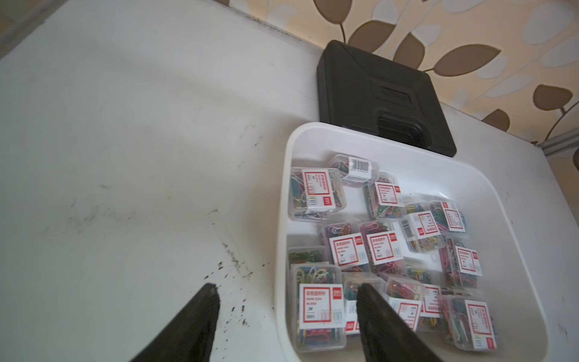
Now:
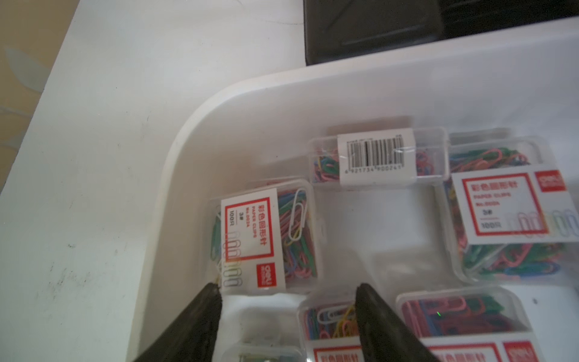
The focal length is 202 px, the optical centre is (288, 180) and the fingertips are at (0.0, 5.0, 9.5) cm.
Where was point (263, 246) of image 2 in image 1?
[324, 190]
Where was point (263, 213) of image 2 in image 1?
[323, 177]
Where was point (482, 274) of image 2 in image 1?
[381, 217]
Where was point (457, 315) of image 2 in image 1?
[375, 228]
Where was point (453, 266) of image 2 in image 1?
[374, 214]
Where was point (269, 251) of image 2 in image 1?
[327, 192]
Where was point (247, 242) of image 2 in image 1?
[317, 188]
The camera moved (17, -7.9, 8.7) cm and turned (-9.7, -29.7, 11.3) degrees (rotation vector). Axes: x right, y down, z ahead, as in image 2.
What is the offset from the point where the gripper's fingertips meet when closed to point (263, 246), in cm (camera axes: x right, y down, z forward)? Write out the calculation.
Match in image 1: (324, 190)
Lens distortion: small
Corrected for the turn = (324, 190) rotated by (9.7, 29.7, -11.3) degrees = (455, 131)
Parallax in x = 455 − 263 = 192 px
Pixels from centre = 455 − 288 = 167 px
Depth = (focal length × move right − pixels from centre × move ahead) / parallax = (202 × 17 − 167 × 8.7) / 192 = (3434 − 1452.9) / 192 = 1981.1 / 192 = 10.3 cm
Right of the camera ≈ -1.3 cm
Down from the camera ≈ 3.1 cm
From the fingertips = (right, down, depth) − fingertips = (-1.3, 3.1, 10.3) − (0.0, 5.0, 9.5) = (-1.3, -1.9, 0.8) cm
Would closing now pinch that exact spot? no
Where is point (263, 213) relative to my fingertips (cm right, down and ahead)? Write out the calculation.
Match in image 1: (323, 177)
Lens distortion: small
Corrected for the turn = (323, 177) rotated by (9.7, 29.7, -11.3) degrees = (451, 114)
Parallax in x = 451 − 263 = 188 px
Pixels from centre = 451 − 288 = 163 px
Depth = (focal length × move right − pixels from centre × move ahead) / parallax = (202 × 17 − 163 × 8.7) / 188 = (3434 − 1418.1) / 188 = 2015.9 / 188 = 10.7 cm
Right of the camera ≈ -1.4 cm
Down from the camera ≈ 1.6 cm
From the fingertips = (right, down, depth) − fingertips = (-1.4, 1.6, 10.7) − (0.0, 5.0, 9.5) = (-1.4, -3.4, 1.2) cm
Would closing now pinch that exact spot? no
